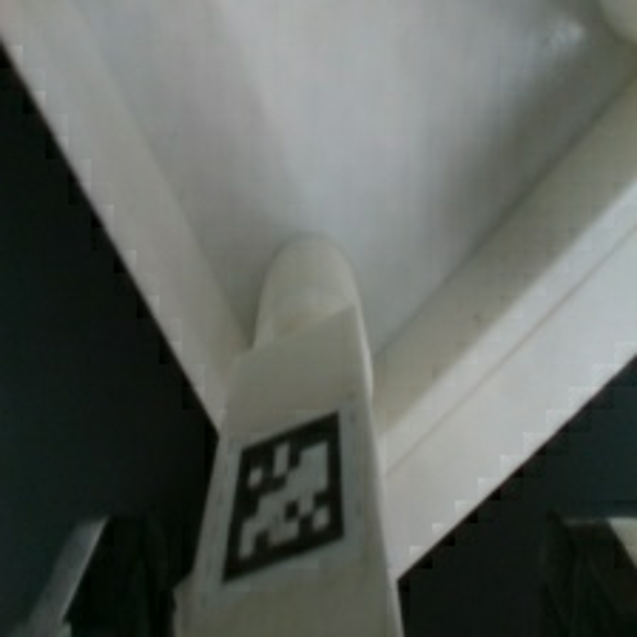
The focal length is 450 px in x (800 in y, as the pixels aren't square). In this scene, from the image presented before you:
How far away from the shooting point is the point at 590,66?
13.0 centimetres

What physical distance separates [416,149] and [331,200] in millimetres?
27

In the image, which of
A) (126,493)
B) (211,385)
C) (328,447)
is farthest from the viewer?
(126,493)

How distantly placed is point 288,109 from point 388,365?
5.4 cm

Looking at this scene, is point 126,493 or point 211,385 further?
point 126,493

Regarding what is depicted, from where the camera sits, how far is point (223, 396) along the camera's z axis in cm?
12.0

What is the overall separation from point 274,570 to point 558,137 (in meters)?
0.114

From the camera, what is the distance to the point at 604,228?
0.115 meters

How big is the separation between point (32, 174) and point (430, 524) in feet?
0.429

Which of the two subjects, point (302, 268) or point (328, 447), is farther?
point (302, 268)

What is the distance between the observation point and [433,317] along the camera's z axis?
0.139 meters

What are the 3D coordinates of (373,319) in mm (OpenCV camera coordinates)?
(17, 1, 146)

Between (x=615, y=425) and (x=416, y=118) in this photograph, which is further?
(x=615, y=425)

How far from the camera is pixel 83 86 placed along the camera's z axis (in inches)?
4.19

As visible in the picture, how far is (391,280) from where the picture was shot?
0.143m

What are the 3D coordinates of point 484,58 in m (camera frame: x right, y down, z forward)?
(0.046, -0.041, 0.128)

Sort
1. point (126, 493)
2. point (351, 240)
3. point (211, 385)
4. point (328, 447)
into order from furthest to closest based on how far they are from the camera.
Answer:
point (126, 493) > point (351, 240) > point (211, 385) > point (328, 447)

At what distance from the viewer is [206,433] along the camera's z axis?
15.6 centimetres

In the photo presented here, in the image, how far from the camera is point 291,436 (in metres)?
0.087

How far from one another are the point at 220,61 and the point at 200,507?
0.294 ft

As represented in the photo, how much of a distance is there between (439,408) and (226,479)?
2.69 inches

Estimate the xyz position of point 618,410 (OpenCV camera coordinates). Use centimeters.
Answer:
(10.6, 2.0, 16.2)

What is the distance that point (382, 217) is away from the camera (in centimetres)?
13.8
